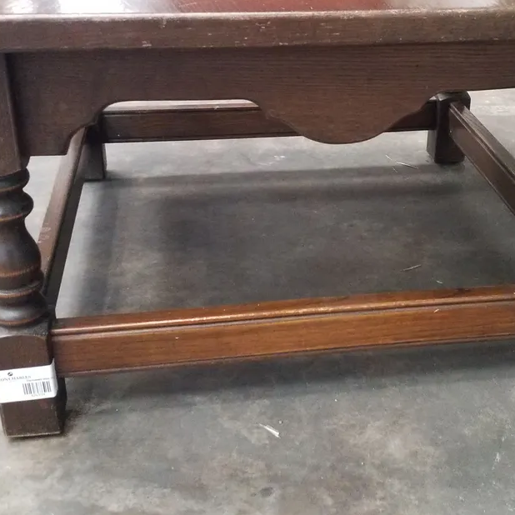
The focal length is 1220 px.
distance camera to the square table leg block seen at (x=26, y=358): 136 cm.
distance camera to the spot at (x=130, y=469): 135 cm.
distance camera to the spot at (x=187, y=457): 137 cm.
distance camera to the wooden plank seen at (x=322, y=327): 141 cm.
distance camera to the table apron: 129 cm.
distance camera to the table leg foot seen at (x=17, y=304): 135 cm.
